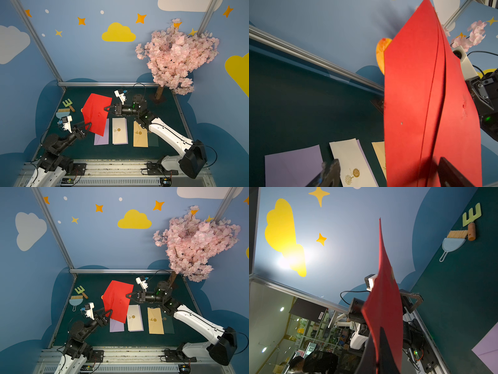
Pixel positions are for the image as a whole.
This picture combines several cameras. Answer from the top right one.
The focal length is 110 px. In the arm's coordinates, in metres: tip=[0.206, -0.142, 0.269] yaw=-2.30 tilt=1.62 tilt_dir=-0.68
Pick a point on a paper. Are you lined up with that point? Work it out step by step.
Paper: pixel (421, 92)
Where the gripper would land if it went straight down: (389, 159)
Error right in the image ≈ -0.012 m, ignoring height (the point only appears right of the landing spot because of the viewpoint)
Error up in the image ≈ 0.018 m
Image right, in the arm's axes = (cos(yaw), sin(yaw)) = (cos(-2.30), sin(-2.30)) = (-0.666, -0.746)
Image up, in the arm's axes = (-sin(yaw), cos(yaw)) = (0.746, -0.666)
Move = error right · image right + error up · image up = -0.012 · (-0.666, -0.746) + 0.018 · (0.746, -0.666) = (0.021, -0.003) m
Target = tip + move = (0.206, -0.142) + (0.021, -0.003) = (0.227, -0.145) m
Length of the move = √(0.021² + (-0.003)²) = 0.021 m
Lined up (within 0.02 m)? 0.021 ≥ 0.02, so no
